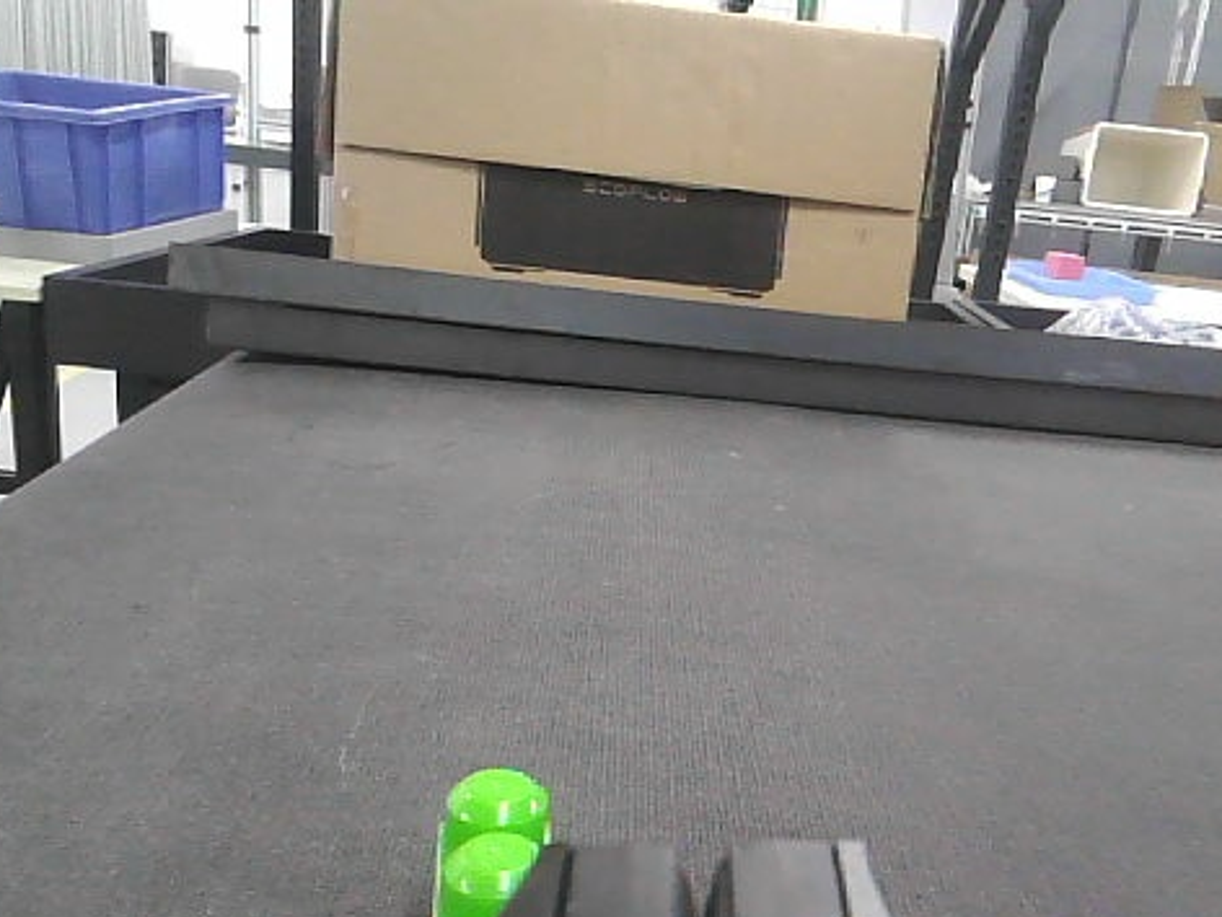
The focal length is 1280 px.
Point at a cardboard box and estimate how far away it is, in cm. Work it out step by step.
Location: (630, 156)
Opposite edges: (339, 112), (922, 180)
Span in pixels = sqrt((922 - 339)^2 + (180 - 112)^2) = 587 px
Physical span: about 45.1 cm
Depth = focal length * physical span / span in pixels = 1280 * 45.1 / 587 = 98.3 cm
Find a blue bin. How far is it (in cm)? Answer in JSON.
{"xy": [47, 148], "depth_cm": 147.5}
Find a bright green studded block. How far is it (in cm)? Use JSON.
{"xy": [482, 869], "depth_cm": 31.7}
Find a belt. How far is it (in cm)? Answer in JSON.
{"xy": [912, 646], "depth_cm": 60.0}
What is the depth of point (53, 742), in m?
0.445
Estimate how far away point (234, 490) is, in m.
0.712
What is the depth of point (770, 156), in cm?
99.1
